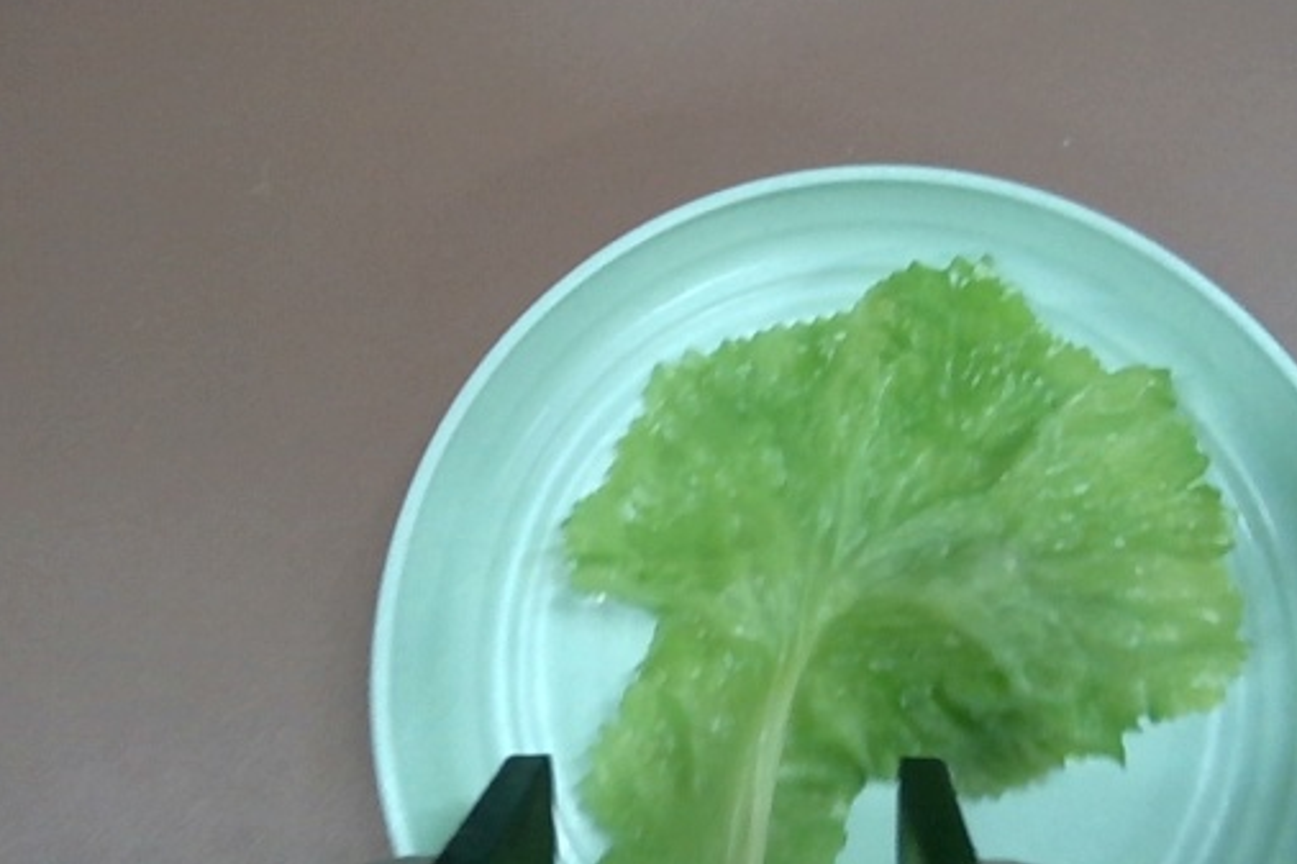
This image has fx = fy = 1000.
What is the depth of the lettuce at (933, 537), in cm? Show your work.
Actual size ≈ 14.1 cm
Edges: (587, 808), (1149, 369)
Size in the image = √((1149 − 587)² + (808 − 369)²) = 713 px
Distance from the camera = focal length × actual size / size in the image = 1000 × 14.1 / 713 = 19.8 cm
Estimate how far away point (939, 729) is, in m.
0.190
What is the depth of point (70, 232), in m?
0.226
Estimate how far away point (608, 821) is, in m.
0.185
